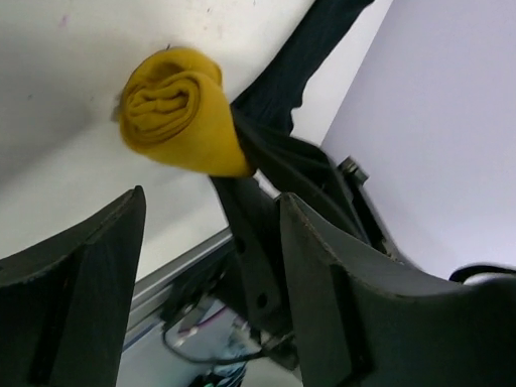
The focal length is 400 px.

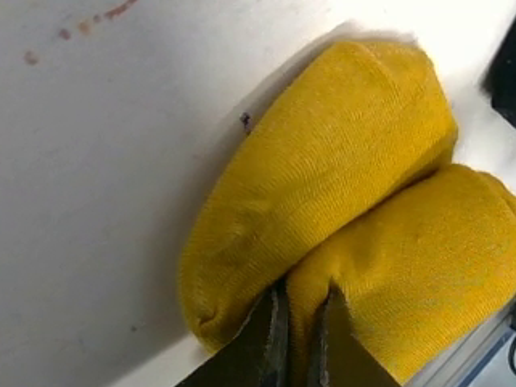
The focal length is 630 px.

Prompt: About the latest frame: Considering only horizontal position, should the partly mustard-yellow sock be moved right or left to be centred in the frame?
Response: left

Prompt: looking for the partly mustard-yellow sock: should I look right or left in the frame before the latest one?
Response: left

